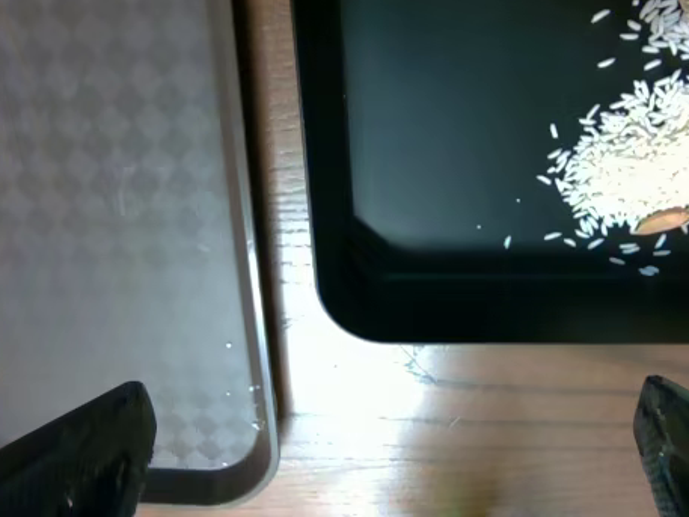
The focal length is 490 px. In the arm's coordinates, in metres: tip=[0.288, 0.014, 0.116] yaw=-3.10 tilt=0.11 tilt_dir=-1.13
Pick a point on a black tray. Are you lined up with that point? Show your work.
Black tray: at (447, 59)
Where the gripper would land: (398, 228)
Gap right in the image ≈ 0.018 m
Gap up in the image ≈ 0.069 m
Image right, in the arm's axes = (cos(yaw), sin(yaw)) = (cos(-3.10), sin(-3.10)) = (-0.999, -0.042)
Image up, in the arm's axes = (-sin(yaw), cos(yaw)) = (0.042, -0.999)
Move = gap right × image right + gap up × image up = 0.018 × (-0.999, -0.042) + 0.069 × (0.042, -0.999) = (-0.015, -0.070) m
Goal = tip + move = (0.288, 0.014) + (-0.015, -0.070) = (0.273, -0.056) m
Distance to move = √((-0.015)² + (-0.070)²) = 0.072 m
Lined up (within 0.02 m)? 0.072 ≥ 0.02, so no
